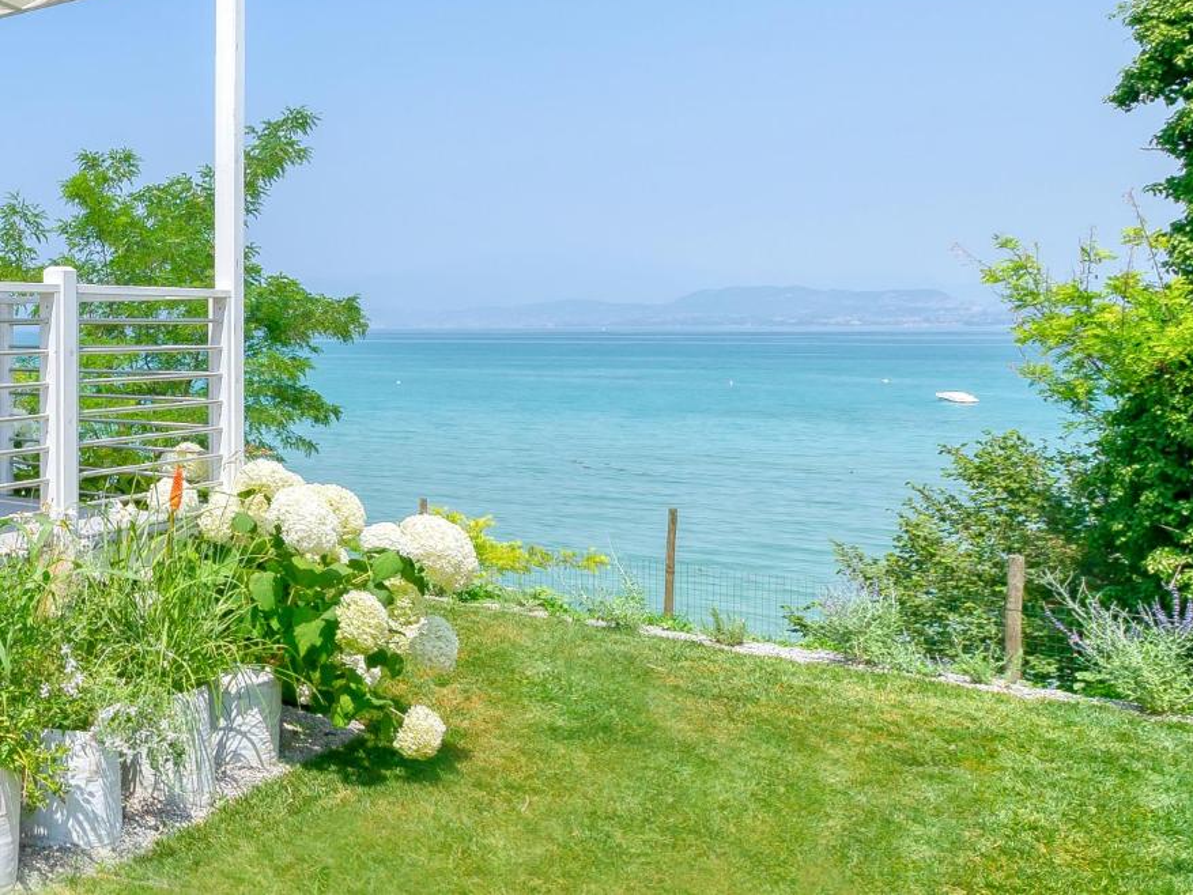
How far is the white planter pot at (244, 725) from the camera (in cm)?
402.3
